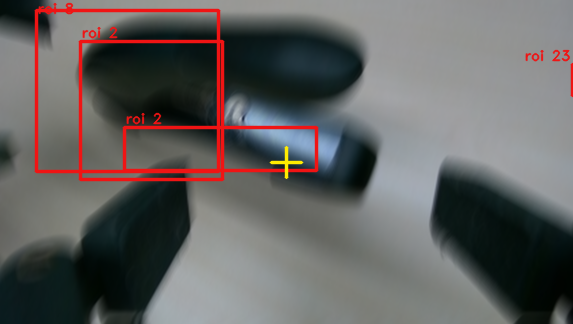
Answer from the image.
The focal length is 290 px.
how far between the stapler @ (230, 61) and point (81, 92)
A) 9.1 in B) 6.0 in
A) 9.1 in
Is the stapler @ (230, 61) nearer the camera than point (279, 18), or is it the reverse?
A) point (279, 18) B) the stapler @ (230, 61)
B) the stapler @ (230, 61)
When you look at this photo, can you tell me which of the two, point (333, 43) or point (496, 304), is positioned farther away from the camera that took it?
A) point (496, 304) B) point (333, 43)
A) point (496, 304)
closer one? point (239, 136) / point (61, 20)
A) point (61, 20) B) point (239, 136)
B) point (239, 136)
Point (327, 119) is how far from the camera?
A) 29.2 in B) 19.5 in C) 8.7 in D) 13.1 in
C) 8.7 in
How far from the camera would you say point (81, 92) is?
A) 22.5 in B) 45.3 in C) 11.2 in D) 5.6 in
C) 11.2 in
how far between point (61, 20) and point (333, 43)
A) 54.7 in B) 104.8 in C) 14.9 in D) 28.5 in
C) 14.9 in
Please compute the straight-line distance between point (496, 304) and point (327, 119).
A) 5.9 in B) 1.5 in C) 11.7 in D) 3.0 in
A) 5.9 in
